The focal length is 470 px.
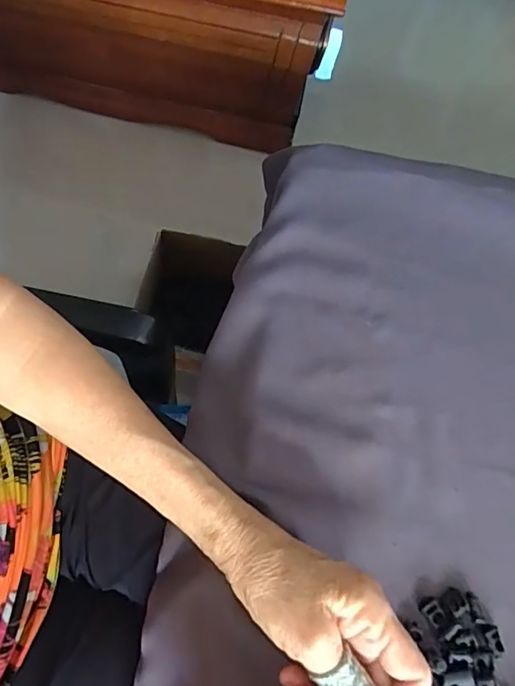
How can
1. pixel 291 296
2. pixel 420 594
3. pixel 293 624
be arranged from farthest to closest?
pixel 291 296 > pixel 420 594 > pixel 293 624

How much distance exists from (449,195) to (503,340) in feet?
0.464

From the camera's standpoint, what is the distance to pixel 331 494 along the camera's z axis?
1.195 ft

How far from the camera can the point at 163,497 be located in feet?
1.013

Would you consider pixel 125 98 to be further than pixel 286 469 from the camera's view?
Yes

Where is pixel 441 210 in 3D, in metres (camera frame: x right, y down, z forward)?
(0.170, -0.129, 0.459)

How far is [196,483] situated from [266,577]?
0.196ft

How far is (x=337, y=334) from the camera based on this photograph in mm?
405

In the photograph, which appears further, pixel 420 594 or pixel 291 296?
pixel 291 296

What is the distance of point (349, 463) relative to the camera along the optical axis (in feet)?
1.227

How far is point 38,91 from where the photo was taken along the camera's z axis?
108.9 centimetres

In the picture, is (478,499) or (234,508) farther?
(478,499)

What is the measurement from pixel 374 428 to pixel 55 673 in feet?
0.924

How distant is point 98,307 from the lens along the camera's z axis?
15.77 inches

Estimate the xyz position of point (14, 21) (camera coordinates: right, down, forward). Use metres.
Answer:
(-0.547, -0.724, 0.879)

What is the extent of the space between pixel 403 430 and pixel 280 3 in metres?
0.738

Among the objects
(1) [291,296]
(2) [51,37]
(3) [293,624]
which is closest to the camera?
(3) [293,624]

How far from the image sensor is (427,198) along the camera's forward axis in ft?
1.514

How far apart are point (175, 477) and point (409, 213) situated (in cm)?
32.0

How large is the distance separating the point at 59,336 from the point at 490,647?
327mm

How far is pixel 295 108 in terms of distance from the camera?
997mm

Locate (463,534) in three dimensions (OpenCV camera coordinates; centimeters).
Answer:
(13.5, 12.2, 38.2)

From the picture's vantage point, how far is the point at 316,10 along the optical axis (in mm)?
737
